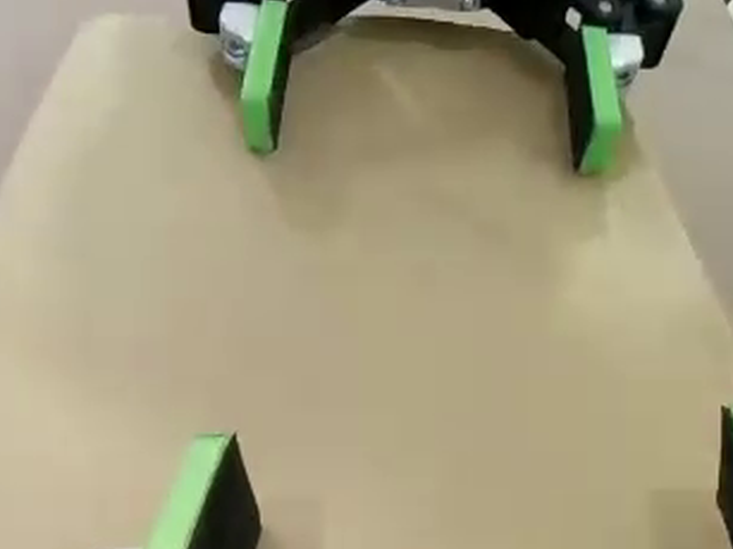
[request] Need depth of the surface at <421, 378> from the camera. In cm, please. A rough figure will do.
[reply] ~19 cm.
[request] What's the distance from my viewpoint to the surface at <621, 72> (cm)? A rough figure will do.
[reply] ~24 cm.
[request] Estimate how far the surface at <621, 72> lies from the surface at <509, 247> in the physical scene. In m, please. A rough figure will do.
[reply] ~0.07 m.
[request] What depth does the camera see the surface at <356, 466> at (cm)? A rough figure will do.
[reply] ~17 cm.
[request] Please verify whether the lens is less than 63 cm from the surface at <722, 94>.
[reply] Yes.
